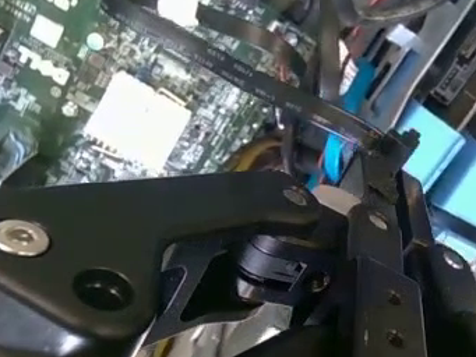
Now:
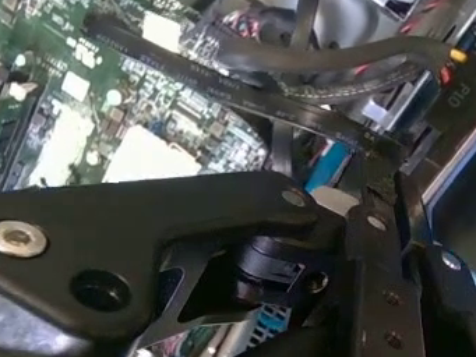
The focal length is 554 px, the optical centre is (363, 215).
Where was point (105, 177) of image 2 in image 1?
[85, 133]
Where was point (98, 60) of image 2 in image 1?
[73, 2]
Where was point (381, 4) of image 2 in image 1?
out of view
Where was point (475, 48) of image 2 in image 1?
out of view
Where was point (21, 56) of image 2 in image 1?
out of view
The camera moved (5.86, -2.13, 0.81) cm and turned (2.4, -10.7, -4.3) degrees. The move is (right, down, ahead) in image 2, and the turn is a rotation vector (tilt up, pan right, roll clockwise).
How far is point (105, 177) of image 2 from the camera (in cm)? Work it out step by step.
Same point in image 1: (85, 133)
Lens distortion: small
With the camera's turn undone = (85, 133) rotated by (-2.4, 10.7, 4.3) degrees = (211, 146)
Parallax in x = 211 − 105 = 106 px
Pixels from centre = 211 − 363 = -152 px
Depth = (focal length × move right − pixels from centre × move ahead) ÷ parallax = (554 × 5.86 − (-152) × 0.81) ÷ 106 = (3246.44 − (-123.12)) ÷ 106 = 3369.56 ÷ 106 = 31.8 cm
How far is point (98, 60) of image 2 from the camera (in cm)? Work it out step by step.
Same point in image 1: (73, 2)
Lens distortion: small
With the camera's turn undone = (73, 2) rotated by (-2.4, 10.7, 4.3) degrees = (212, 27)
Parallax in x = 212 − 98 = 114 px
Pixels from centre = 212 − 363 = -151 px
Depth = (focal length × move right − pixels from centre × move ahead) ÷ parallax = (554 × 5.86 − (-151) × 0.81) ÷ 114 = (3246.44 − (-122.31)) ÷ 114 = 3368.75 ÷ 114 = 29.6 cm
